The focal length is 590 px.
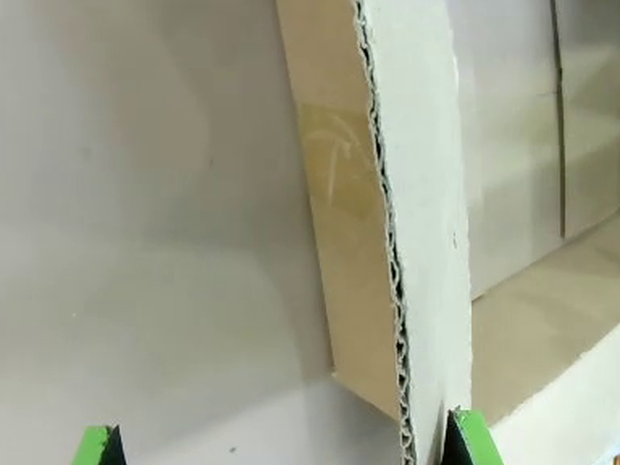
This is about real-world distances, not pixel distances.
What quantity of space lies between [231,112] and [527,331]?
215 millimetres

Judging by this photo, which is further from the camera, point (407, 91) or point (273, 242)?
point (273, 242)

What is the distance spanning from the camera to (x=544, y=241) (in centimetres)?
42.0

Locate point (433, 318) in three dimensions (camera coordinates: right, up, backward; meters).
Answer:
(0.027, -0.018, -0.123)

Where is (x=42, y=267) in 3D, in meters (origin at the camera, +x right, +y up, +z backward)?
(-0.111, -0.014, -0.227)

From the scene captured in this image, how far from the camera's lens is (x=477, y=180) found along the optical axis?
36.1 centimetres

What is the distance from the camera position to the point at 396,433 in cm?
38.2

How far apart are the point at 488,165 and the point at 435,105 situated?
26.3 cm

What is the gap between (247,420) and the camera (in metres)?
0.307

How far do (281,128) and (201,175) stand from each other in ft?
0.153

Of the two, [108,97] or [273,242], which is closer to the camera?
[108,97]

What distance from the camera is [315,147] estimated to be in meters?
0.274

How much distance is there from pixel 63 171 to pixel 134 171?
0.031 metres

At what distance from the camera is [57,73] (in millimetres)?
213

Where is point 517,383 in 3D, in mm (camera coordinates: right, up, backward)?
(107, -75, -279)

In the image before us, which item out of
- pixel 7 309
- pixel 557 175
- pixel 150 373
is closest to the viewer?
pixel 7 309

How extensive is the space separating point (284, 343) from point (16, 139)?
17.2 cm

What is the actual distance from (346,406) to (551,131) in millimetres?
240

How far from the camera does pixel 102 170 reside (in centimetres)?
23.3

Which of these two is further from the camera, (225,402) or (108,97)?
(225,402)

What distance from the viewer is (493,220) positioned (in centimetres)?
37.8

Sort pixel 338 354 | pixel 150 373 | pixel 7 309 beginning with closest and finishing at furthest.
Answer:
pixel 7 309, pixel 150 373, pixel 338 354

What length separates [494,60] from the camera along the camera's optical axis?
35.0 centimetres
